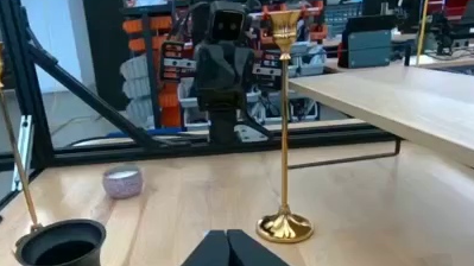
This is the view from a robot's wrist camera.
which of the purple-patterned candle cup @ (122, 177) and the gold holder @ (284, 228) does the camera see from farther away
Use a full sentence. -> In this photo, of the purple-patterned candle cup @ (122, 177) and the gold holder @ (284, 228), the more distant one is the purple-patterned candle cup.
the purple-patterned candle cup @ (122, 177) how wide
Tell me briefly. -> The purple-patterned candle cup @ (122, 177) has a width of 6.0 cm.
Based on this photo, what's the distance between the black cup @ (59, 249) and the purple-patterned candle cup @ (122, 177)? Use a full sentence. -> The estimated distance from the purple-patterned candle cup @ (122, 177) to the black cup @ (59, 249) is 44.0 cm.
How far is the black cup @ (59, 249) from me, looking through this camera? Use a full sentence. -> The distance between the lens and the black cup @ (59, 249) is 14.6 cm.
